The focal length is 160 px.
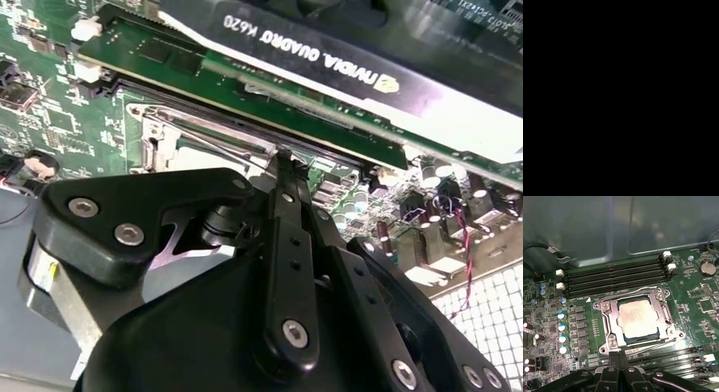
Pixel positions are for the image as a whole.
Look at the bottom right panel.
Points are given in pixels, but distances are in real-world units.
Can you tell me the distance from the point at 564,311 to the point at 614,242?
0.109 m

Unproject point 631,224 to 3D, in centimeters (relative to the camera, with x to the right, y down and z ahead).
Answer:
(1.2, -7.9, 18.5)

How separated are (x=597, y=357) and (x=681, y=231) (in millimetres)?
189

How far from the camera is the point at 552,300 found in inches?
8.28

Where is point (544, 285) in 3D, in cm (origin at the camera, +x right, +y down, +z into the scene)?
(-10.3, -1.2, 21.0)

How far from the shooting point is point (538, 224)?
15.8 cm

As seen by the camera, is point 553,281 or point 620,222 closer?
point 620,222

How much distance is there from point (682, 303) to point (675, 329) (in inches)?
1.46

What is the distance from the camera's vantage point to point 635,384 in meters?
0.092

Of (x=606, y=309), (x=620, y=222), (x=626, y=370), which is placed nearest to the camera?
(x=626, y=370)

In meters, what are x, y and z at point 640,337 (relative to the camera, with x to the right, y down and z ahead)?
(0.022, 0.050, 0.190)

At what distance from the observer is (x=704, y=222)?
0.208 m

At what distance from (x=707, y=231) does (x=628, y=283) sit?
0.419ft

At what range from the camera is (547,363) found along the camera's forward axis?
0.587ft

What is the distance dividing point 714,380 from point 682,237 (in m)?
0.173

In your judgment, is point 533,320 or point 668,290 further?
point 668,290

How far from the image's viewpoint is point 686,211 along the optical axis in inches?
7.33

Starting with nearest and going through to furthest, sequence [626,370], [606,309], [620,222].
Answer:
[626,370]
[620,222]
[606,309]

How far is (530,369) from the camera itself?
6.53 inches

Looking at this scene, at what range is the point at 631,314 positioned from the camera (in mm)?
199

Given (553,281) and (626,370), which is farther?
(553,281)

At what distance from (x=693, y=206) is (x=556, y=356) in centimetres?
22.8

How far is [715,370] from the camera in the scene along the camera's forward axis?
168mm
